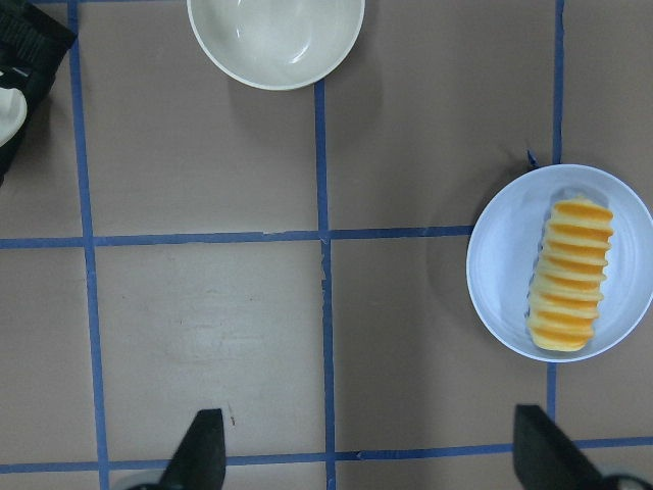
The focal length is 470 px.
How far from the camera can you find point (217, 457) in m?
0.138

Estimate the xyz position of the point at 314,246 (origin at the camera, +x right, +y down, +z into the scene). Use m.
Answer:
(-0.015, 0.000, 0.488)

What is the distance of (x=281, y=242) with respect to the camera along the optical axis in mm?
487

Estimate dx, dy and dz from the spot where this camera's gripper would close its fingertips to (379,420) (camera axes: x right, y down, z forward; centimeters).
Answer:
(4.1, 12.8, 34.8)

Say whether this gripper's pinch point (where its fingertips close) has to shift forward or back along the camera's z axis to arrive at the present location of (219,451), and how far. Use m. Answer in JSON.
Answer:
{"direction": "back", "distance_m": 0.019}

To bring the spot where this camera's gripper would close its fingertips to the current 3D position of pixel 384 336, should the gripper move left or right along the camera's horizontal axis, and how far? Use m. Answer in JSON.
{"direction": "right", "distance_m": 0.046}

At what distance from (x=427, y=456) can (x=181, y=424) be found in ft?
0.872

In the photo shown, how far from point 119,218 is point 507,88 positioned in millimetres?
415

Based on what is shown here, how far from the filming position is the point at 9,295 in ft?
1.577

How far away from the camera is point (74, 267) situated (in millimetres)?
481

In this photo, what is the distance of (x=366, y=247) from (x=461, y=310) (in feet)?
0.400

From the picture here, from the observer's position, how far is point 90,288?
48.4 centimetres

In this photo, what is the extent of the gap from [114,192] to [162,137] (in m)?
0.074

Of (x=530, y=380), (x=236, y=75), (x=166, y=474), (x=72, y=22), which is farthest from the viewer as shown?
(x=530, y=380)

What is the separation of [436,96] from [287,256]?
0.729 feet

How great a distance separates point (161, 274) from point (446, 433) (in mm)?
346

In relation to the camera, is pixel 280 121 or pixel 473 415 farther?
pixel 473 415

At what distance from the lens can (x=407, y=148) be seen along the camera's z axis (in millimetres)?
482

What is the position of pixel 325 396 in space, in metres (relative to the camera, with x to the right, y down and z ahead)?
(-0.003, 0.159, 0.503)

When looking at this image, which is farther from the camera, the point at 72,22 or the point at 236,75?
the point at 72,22

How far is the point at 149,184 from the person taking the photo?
0.476 meters

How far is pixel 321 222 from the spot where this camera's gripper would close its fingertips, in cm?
33.7

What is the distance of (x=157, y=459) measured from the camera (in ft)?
1.651

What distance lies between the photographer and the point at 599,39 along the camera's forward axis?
47.9cm

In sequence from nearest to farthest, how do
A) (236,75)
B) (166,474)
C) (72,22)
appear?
1. (166,474)
2. (236,75)
3. (72,22)

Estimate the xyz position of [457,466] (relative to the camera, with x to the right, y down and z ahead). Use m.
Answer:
(0.140, 0.239, 0.516)
